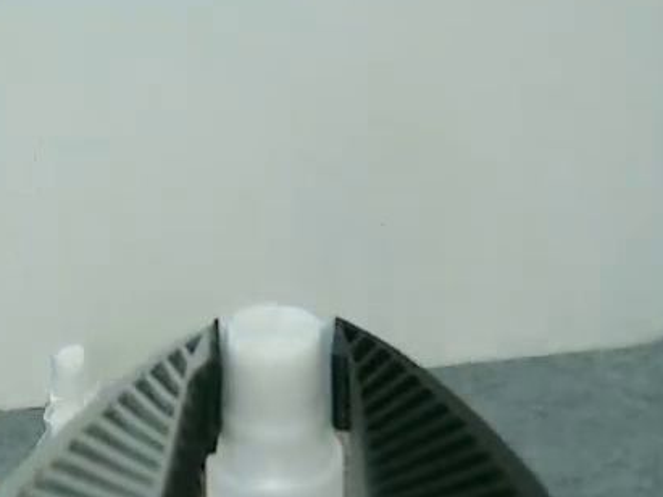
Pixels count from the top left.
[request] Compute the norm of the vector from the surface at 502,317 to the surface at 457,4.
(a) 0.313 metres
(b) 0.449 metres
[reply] a
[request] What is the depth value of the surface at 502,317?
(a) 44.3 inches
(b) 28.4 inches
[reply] b
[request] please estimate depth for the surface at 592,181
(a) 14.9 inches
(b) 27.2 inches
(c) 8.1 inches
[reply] b
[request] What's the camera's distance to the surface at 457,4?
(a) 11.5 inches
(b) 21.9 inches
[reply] b
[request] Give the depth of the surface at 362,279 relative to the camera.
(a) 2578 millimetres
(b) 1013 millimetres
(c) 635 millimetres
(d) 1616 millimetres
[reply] c
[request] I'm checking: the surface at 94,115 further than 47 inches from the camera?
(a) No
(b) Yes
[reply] a
